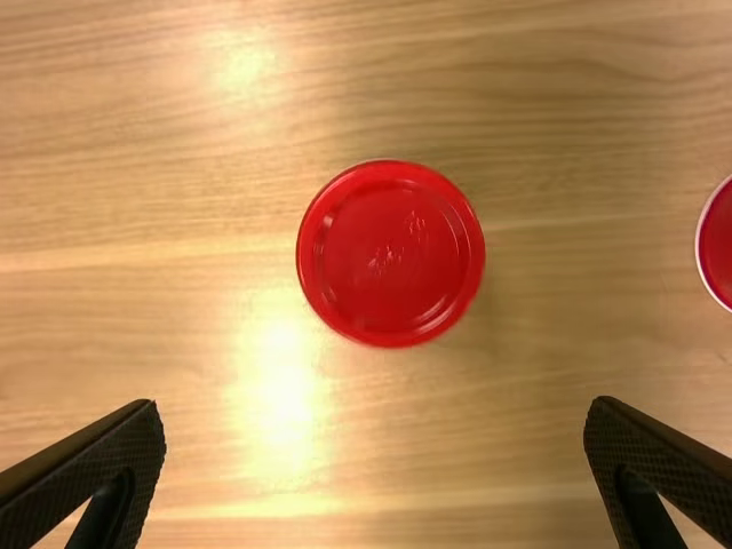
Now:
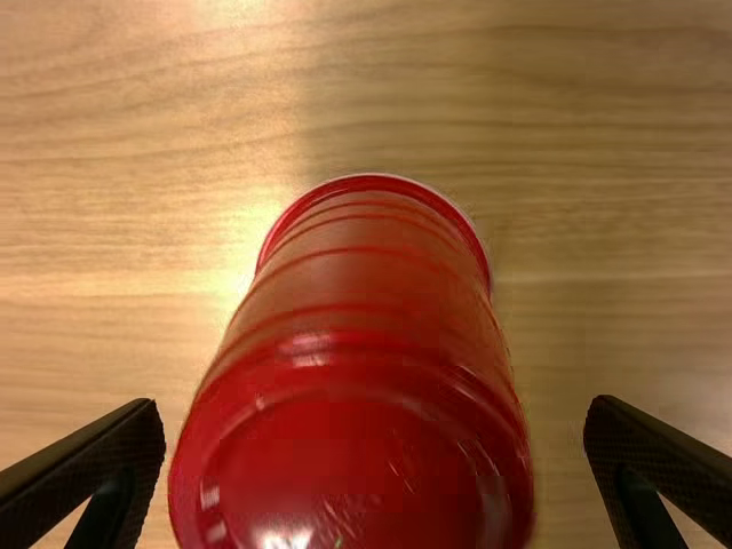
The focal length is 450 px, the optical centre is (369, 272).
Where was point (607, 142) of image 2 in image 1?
[536, 132]
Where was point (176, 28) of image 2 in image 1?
[256, 74]
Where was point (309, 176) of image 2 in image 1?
[343, 163]
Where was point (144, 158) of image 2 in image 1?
[229, 156]
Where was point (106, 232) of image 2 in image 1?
[199, 209]
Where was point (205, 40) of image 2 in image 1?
[274, 80]
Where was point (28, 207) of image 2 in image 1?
[145, 194]
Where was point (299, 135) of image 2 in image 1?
[334, 137]
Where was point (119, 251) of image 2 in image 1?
[207, 222]
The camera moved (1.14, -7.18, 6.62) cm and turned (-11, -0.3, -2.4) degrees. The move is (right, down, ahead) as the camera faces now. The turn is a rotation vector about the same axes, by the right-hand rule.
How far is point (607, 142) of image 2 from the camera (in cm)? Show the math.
Match in image 1: (536, 132)
Lens distortion: small
Without the rotation = (536, 132) rotated by (11, 0.3, 2.4) degrees = (561, 38)
Shift in y = 38 - 142 = -104 px
Pixels from centre = 38 - 272 = -234 px
Depth = (focal length * move down - pixels from centre * move ahead) / shift = (450 * (-7.18) - (-234) * 6.62) / (-104) = (-3231 - (-1549.08)) / (-104) = -1681.92 / (-104) = 16.2 cm
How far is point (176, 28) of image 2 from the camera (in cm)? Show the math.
Match in image 1: (256, 74)
Lens distortion: small
Without the rotation = (256, 74) rotated by (11, 0.3, 2.4) degrees = (257, -45)
Shift in x = 257 - 176 = 81 px
Pixels from centre = 257 - 369 = -112 px
Depth = (focal length * move right - pixels from centre * move ahead) / shift = (450 * 1.14 - (-112) * 6.62) / 81 = (513 - (-741.44)) / 81 = 1254.44 / 81 = 15.5 cm
